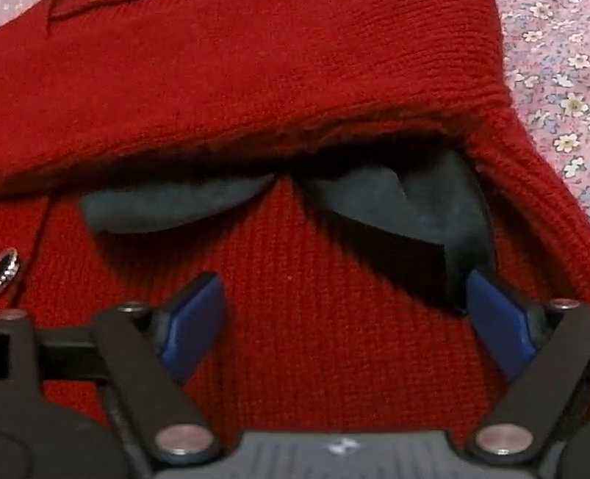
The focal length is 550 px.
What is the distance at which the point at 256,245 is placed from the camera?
0.18m

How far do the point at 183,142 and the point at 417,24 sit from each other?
9.9 centimetres

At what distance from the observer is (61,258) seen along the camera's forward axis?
0.20 m

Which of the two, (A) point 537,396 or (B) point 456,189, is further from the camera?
(B) point 456,189

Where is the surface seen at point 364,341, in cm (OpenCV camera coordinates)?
(1.9, 3.0, 15.6)

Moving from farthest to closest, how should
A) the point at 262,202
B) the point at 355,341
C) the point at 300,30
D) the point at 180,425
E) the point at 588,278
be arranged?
the point at 300,30 → the point at 262,202 → the point at 355,341 → the point at 588,278 → the point at 180,425

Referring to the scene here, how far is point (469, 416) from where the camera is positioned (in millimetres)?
137

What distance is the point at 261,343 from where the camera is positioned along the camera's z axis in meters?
0.16

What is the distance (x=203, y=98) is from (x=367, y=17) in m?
0.07

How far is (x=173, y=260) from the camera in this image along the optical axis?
0.19 metres

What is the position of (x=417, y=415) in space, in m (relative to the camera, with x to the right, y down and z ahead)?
(0.032, 0.049, 0.141)

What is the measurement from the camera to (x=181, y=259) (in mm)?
186

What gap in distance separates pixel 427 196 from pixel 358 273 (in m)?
0.03

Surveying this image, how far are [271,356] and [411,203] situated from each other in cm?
6.4

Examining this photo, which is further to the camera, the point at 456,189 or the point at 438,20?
the point at 438,20

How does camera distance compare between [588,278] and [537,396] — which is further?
[588,278]

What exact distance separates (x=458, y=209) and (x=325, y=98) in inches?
2.36

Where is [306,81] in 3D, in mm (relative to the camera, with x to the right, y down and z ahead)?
(4, -57, 192)

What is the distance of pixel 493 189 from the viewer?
16.4cm

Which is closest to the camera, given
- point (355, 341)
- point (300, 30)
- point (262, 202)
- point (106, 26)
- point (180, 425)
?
point (180, 425)

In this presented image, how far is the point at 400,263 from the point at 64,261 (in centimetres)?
12.4

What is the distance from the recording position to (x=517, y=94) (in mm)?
201

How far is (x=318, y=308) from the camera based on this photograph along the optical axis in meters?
0.17
